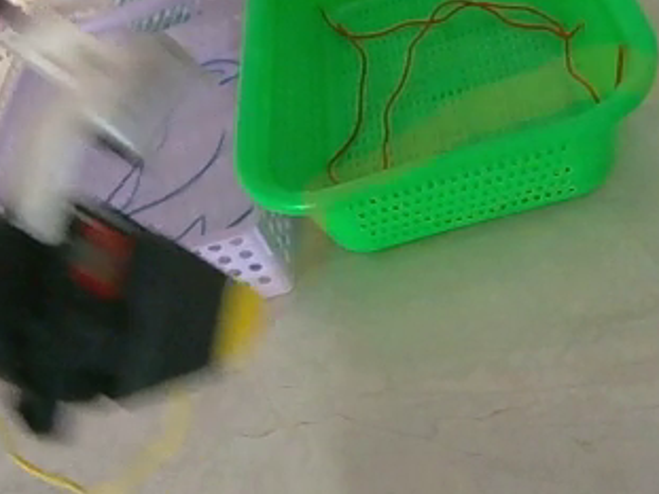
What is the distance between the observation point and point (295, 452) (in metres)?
0.50

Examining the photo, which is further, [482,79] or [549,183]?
[482,79]

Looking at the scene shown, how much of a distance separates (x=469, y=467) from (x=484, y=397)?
4.1 cm

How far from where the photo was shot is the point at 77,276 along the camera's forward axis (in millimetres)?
259

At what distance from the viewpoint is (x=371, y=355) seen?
52.4cm

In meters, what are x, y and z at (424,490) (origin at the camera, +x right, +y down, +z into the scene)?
(0.051, 0.128, 0.459)

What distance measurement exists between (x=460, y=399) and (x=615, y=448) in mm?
87

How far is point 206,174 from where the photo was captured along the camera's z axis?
68.9cm

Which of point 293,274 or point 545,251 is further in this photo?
point 293,274

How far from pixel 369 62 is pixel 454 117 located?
0.11 metres

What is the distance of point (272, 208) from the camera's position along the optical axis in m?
0.51

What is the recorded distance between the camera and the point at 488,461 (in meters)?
0.46

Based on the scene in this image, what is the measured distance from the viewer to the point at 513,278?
1.710ft

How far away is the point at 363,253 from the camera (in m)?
0.58

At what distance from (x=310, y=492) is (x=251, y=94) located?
0.27m

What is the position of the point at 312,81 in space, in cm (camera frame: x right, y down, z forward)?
(-1.4, -13.6, 67.2)

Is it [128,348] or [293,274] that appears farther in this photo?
[293,274]

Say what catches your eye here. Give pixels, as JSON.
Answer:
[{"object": "yellow cable", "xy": [98, 490]}, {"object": "red-orange cable", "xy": [431, 22]}]
